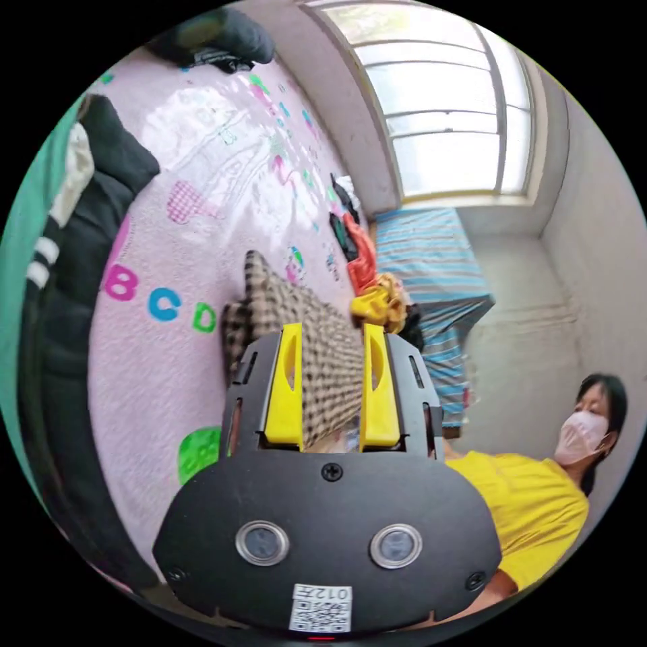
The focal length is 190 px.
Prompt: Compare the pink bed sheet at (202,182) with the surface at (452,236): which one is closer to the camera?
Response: The pink bed sheet at (202,182)

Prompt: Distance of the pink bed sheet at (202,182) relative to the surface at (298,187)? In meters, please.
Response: 0.387 m

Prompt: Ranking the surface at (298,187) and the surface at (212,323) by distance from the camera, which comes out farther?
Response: The surface at (298,187)

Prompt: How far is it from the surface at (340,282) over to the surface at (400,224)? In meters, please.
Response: 1.339 m

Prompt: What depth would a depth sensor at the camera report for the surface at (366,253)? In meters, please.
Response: 0.943 m

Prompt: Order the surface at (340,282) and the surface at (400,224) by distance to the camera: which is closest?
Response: The surface at (340,282)

